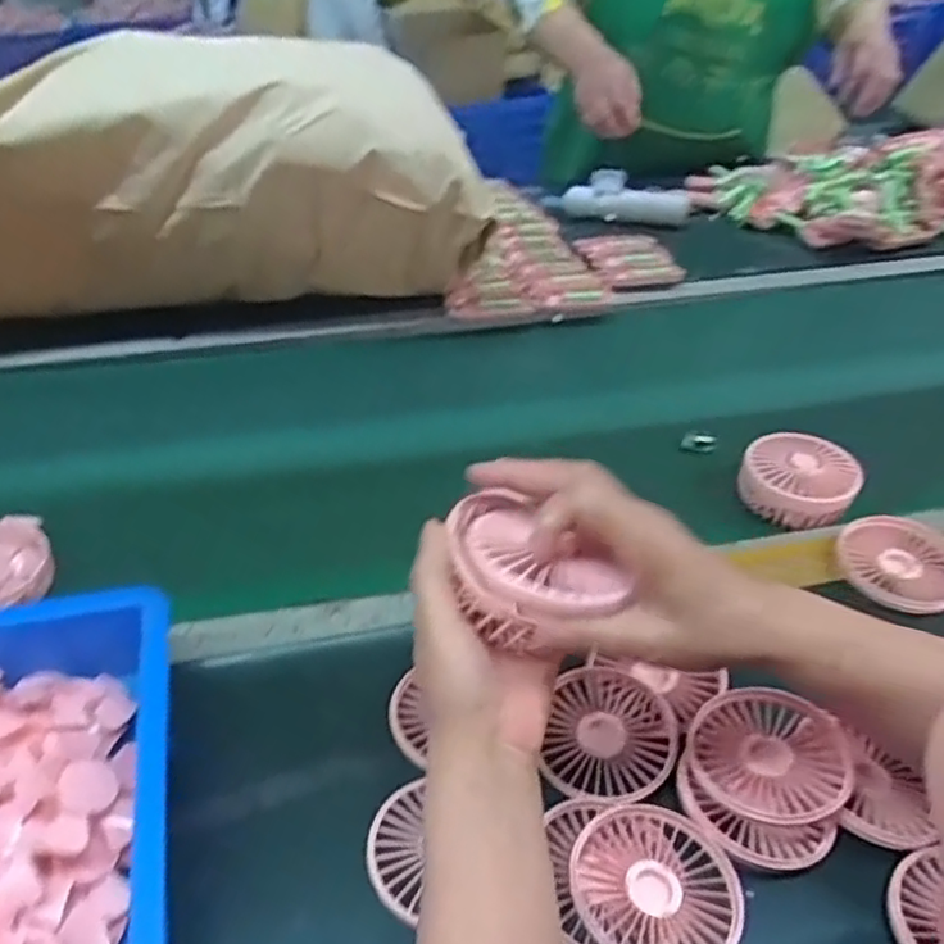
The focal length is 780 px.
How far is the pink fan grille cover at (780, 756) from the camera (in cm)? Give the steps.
Endpoints: (684, 758), (853, 758)
Physical size ≈ 10.1 cm
Size in the image = 853 − 684 = 169 px
Depth = focal length × physical size / size in the image = 780 × 10.1 / 169 = 46.6 cm
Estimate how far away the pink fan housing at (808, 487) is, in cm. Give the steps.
Endpoints: (736, 479), (865, 479)
Physical size ≈ 10.8 cm
Size in the image = 865 − 736 = 129 px
Depth = focal length × physical size / size in the image = 780 × 10.8 / 129 = 65.3 cm
